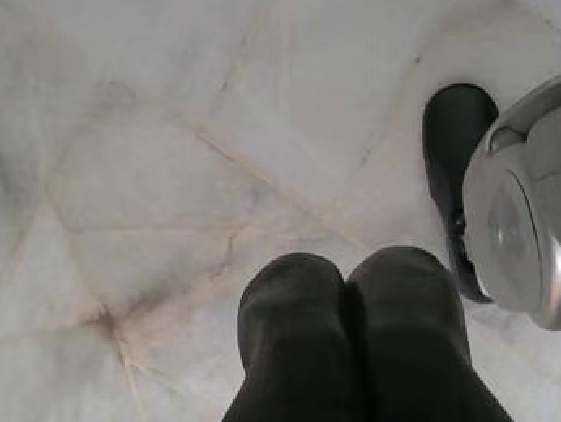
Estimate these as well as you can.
**Which is the more distant of point (x=7, y=419) and point (x=432, y=231)? Reply in plain English.**
Point (x=7, y=419), I'd say.

**How far is the marble floor at (x=18, y=362) from point (x=125, y=138)? Roughly is fine. Reply in plain English.**
About 27 cm.

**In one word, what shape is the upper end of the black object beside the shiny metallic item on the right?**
Rounded

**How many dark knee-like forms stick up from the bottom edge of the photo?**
Two

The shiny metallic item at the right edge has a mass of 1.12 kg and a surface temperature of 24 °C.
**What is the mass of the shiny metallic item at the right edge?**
1.12 kg

**Camera distance of the marble floor at (x=18, y=362)? Roughly is fine. Reply in plain English.**
69 cm or so.

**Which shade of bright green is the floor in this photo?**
The floor isn't bright green; it is a pale greyish white with brownish veins.

